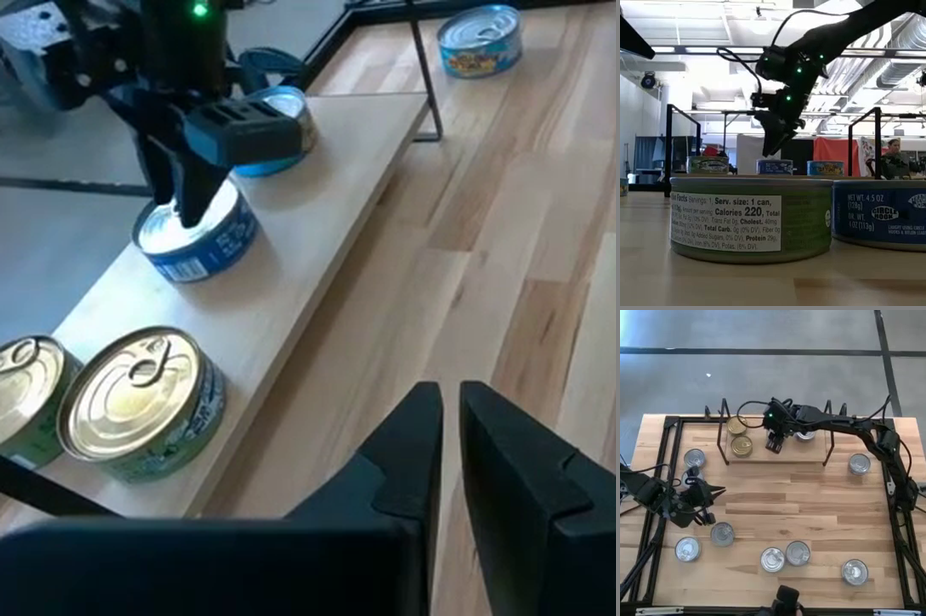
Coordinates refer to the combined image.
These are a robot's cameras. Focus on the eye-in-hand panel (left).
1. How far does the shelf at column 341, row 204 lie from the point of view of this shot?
41.7 centimeters.
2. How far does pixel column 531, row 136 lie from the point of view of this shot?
45.1 centimeters.
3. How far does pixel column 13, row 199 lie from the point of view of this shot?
301.0 centimeters.
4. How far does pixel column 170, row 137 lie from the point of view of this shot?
34.7 centimeters.
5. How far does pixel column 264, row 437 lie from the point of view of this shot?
36.5 centimeters.
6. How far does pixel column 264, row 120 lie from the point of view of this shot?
30.0 centimeters.
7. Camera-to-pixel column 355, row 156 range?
45.0 centimeters.
